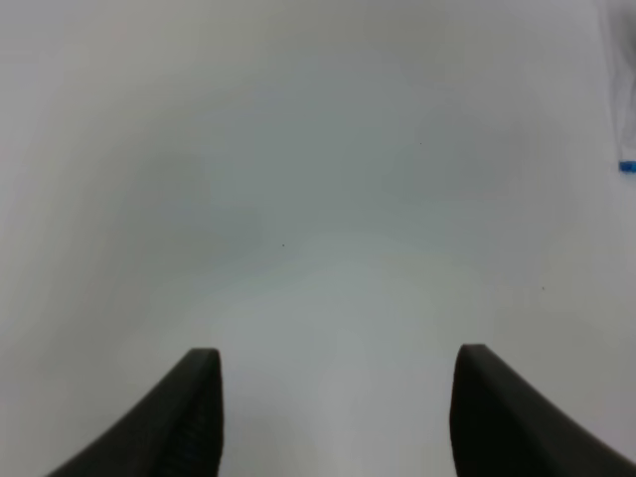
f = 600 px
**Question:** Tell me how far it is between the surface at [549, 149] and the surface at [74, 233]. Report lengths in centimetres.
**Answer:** Around 38.1 centimetres.

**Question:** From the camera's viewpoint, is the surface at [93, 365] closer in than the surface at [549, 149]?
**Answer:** yep

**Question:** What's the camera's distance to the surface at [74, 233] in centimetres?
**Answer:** Looks like 44.3 centimetres.

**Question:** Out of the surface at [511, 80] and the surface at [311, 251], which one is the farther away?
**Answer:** The surface at [511, 80] is more distant.

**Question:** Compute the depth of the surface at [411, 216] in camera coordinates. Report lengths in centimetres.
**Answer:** 46.4 centimetres from the camera.

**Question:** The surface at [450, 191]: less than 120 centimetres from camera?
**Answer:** yep

